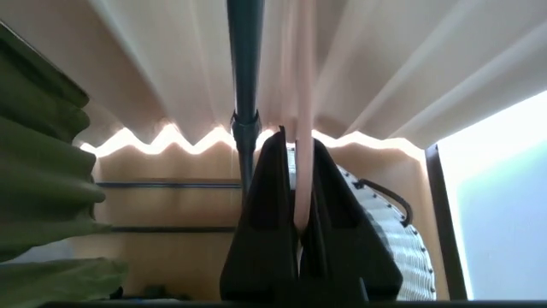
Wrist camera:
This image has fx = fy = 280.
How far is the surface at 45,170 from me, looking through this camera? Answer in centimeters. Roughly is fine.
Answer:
45 cm
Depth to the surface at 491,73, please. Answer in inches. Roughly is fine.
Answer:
26 in
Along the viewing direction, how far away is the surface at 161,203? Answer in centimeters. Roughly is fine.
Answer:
95 cm
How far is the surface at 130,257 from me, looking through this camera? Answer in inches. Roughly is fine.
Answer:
36 in
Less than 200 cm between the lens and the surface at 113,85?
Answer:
Yes
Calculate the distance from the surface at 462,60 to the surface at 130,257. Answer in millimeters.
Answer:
1091 mm
